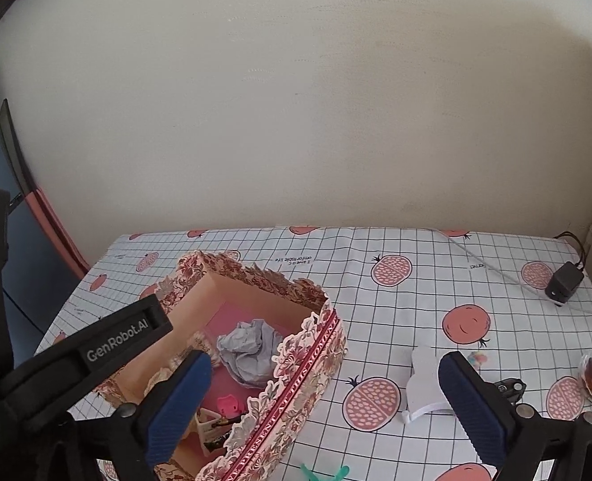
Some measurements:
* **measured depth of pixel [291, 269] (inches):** 18.2
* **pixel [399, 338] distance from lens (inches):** 12.3
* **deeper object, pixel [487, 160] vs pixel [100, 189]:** pixel [100, 189]
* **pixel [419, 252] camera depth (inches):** 16.5
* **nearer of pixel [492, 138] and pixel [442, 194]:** pixel [492, 138]
